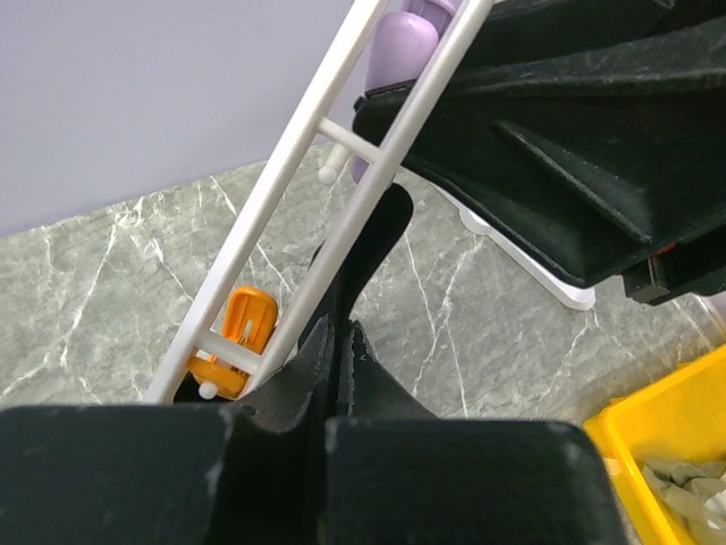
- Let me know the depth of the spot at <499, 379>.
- 54.1 centimetres
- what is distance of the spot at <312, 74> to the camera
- 49.4 centimetres
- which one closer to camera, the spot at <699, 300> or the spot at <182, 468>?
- The spot at <182, 468>
